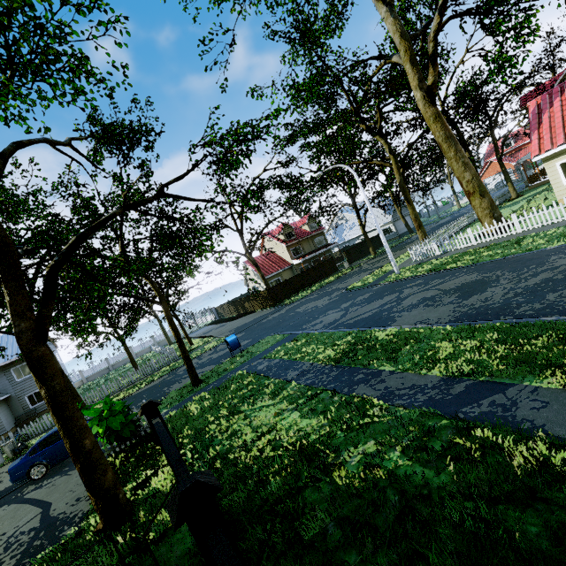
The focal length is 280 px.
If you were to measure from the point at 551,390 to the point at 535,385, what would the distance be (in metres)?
0.27

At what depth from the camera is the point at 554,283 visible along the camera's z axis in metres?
8.52

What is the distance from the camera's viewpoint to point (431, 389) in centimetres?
609

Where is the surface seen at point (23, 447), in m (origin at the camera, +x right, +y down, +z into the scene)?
(-16.19, 10.24, 17.66)

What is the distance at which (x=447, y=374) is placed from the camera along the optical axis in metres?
6.34

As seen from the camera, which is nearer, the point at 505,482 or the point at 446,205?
the point at 505,482

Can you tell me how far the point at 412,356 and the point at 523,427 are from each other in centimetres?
350

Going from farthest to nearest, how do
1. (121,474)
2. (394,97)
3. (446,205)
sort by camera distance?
1. (446,205)
2. (394,97)
3. (121,474)

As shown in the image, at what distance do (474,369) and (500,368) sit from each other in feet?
1.53

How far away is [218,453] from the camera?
7102 millimetres

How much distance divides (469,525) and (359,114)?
3146 centimetres

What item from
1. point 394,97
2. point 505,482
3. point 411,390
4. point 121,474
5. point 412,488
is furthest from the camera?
point 394,97

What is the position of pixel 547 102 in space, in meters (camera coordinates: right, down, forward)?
(16.31, -11.13, 17.42)

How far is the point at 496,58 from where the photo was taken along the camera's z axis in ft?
64.3

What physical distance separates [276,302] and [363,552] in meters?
29.8

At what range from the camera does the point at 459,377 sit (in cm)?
609

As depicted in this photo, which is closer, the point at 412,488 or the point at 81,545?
the point at 412,488

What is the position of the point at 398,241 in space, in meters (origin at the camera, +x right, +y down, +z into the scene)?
(16.61, -5.92, 40.72)

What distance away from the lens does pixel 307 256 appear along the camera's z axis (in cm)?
4034

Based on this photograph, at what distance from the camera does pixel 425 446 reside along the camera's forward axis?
465cm

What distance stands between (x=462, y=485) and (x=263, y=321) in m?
22.6

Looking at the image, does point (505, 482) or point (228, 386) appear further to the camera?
point (228, 386)

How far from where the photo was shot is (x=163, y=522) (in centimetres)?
554
